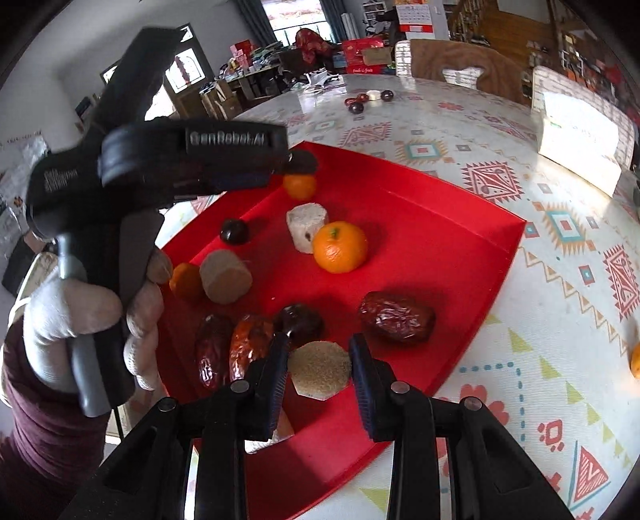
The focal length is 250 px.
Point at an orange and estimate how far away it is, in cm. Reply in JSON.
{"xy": [339, 244], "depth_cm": 15.1}
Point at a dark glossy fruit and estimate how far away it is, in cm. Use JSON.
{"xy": [234, 232], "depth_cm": 20.5}
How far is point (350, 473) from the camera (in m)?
0.088
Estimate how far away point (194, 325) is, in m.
0.178
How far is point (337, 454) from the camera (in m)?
0.105
